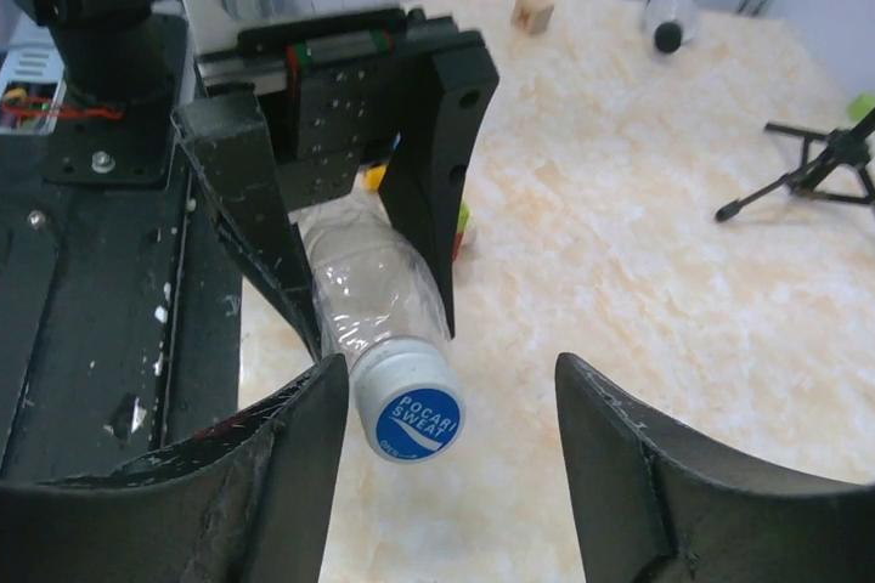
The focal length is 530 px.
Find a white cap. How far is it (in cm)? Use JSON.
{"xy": [404, 377], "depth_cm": 14.5}
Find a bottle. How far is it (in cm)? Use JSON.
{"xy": [676, 35], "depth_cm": 57.2}
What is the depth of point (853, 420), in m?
0.375
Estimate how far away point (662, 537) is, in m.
0.073
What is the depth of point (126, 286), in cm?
30.9
